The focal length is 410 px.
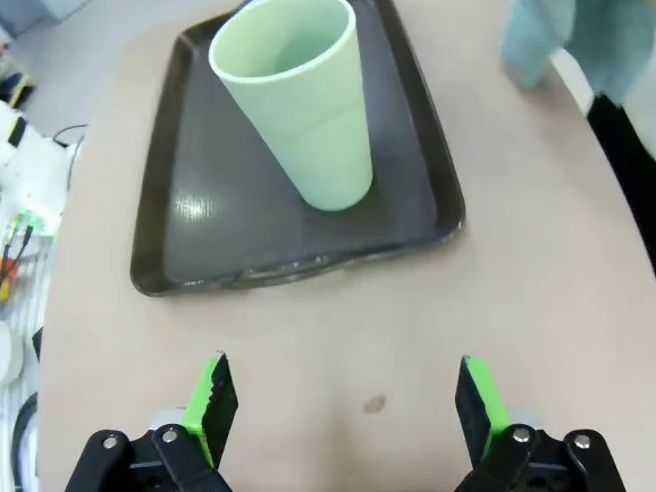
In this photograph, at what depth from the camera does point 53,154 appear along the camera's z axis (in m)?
0.587

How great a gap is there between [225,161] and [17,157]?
409 mm

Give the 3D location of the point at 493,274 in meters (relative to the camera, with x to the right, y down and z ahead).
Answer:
(0.124, 0.022, 0.292)

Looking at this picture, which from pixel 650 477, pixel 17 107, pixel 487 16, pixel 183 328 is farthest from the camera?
pixel 17 107

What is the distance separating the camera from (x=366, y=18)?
438 millimetres

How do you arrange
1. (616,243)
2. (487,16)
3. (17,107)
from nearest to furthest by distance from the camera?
(616,243)
(487,16)
(17,107)

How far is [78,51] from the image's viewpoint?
2508 millimetres

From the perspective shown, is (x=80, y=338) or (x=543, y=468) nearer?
(x=543, y=468)

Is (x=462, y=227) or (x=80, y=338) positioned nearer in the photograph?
(x=462, y=227)

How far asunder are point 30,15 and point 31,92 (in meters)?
1.761

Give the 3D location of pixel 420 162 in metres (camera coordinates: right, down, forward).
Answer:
(0.079, -0.071, 0.341)

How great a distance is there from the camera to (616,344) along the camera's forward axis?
0.245 m

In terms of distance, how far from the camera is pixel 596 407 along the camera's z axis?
0.756ft

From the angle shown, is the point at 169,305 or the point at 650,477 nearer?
the point at 650,477

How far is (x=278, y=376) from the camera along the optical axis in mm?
298

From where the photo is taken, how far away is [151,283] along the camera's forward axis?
34.3 cm

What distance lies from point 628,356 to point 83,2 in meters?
4.484

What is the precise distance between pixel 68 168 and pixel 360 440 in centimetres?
65.0

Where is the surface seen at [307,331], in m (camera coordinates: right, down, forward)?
(-0.016, 0.065, 0.308)

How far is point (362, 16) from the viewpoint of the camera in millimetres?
440

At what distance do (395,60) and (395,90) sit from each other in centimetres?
4.5

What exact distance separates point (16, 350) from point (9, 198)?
25.7cm

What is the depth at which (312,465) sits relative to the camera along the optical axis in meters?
0.265
